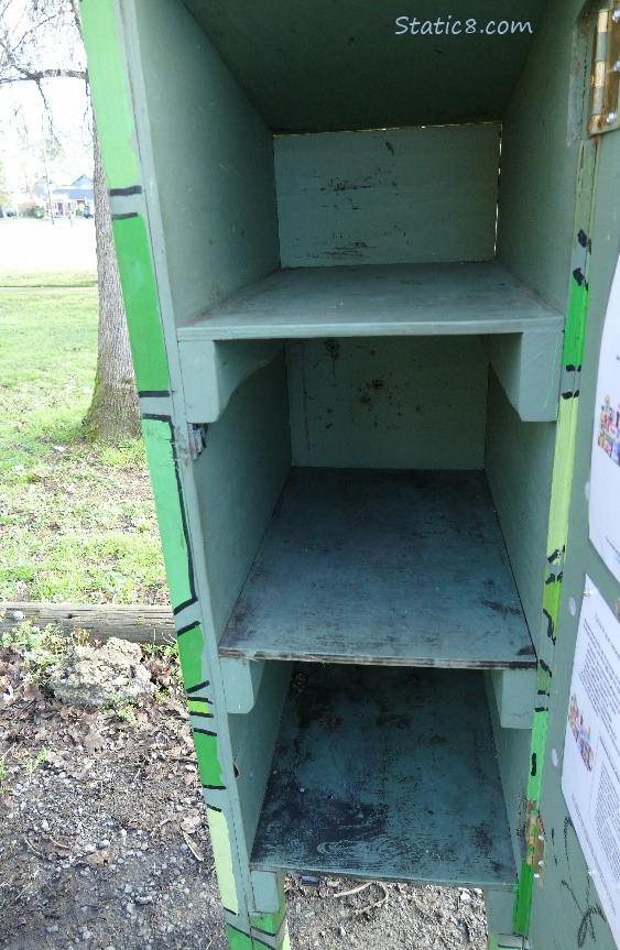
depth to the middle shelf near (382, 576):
118.7 centimeters
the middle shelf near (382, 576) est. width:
34.0 centimeters
